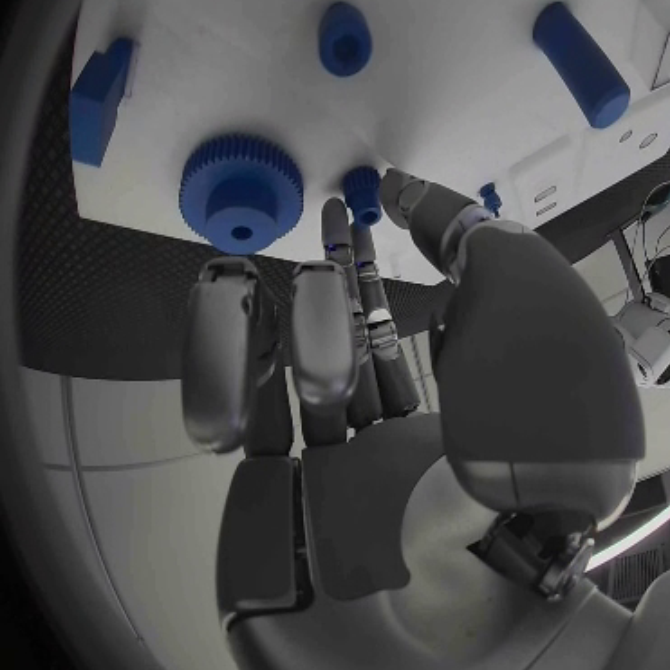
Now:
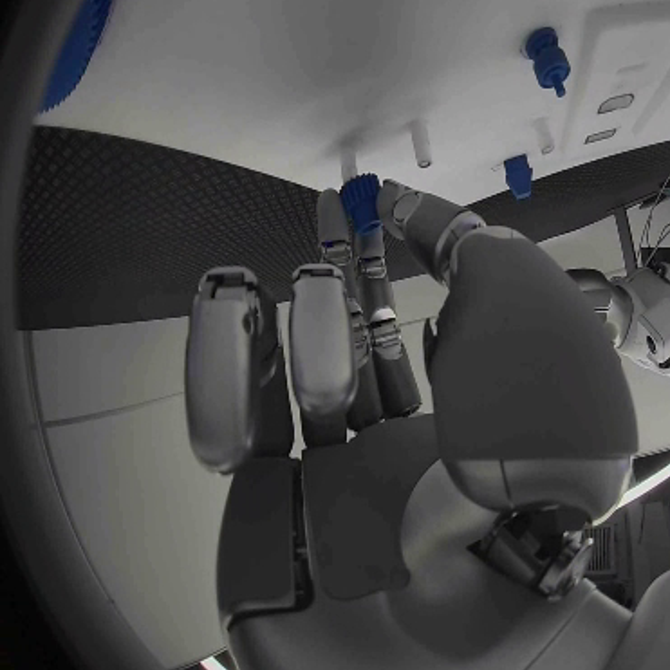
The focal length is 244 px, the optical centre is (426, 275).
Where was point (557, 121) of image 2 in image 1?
[513, 210]
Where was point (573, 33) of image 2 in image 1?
[502, 176]
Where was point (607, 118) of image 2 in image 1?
[547, 198]
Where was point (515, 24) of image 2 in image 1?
[469, 187]
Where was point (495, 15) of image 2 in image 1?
[457, 188]
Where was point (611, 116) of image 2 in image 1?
[549, 197]
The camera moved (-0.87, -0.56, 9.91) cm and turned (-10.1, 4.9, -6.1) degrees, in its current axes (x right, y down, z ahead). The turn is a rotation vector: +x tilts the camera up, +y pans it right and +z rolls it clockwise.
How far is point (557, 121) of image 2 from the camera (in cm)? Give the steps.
Same point in image 1: (513, 210)
Lens distortion: too large to triangulate
Depth: about 13.4 cm
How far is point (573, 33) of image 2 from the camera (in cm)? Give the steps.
Same point in image 1: (502, 176)
Lens distortion: too large to triangulate
Depth: about 7.1 cm
